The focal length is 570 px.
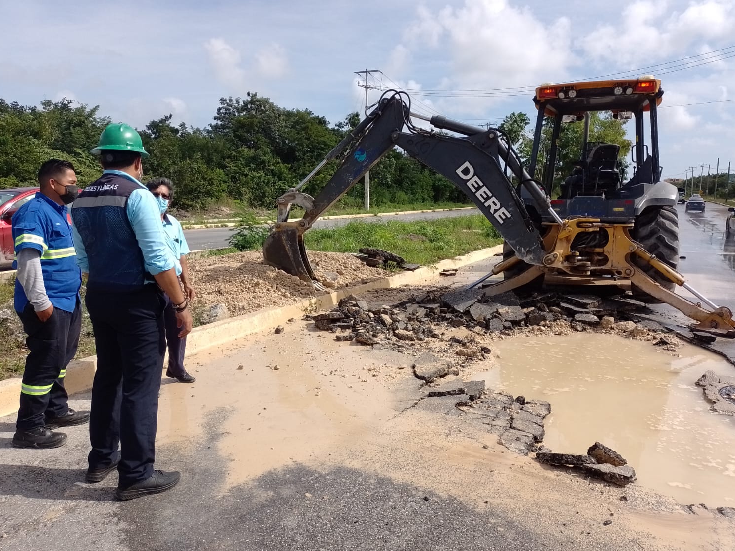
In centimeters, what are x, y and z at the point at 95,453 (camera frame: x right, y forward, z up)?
(-159, 330, -104)

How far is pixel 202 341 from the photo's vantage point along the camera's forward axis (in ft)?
19.1

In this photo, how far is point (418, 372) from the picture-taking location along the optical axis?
508 cm

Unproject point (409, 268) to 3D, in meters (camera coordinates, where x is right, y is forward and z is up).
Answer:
(0.78, 10.54, 0.14)

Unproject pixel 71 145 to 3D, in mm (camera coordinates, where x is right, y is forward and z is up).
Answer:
(-15468, 29415, 6784)

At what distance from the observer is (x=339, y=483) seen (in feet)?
10.7

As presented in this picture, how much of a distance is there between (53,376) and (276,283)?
419cm

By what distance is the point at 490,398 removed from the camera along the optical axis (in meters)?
4.55

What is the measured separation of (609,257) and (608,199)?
3.05 feet

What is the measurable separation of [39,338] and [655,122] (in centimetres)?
764

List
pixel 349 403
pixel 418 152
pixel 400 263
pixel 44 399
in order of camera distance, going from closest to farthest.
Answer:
1. pixel 44 399
2. pixel 349 403
3. pixel 418 152
4. pixel 400 263

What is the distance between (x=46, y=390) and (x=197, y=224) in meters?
20.4

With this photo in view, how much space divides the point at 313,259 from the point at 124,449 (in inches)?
268

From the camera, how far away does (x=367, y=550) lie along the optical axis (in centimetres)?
268

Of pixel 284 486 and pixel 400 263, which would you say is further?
pixel 400 263

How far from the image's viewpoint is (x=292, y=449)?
371cm

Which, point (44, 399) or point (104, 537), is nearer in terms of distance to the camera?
point (104, 537)

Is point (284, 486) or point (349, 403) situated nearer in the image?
point (284, 486)

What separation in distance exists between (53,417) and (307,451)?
74.5 inches

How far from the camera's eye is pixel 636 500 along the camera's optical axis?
3.15 metres

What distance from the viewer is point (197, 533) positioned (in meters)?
2.80

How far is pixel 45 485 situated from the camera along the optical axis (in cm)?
325

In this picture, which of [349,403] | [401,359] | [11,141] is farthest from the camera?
[11,141]
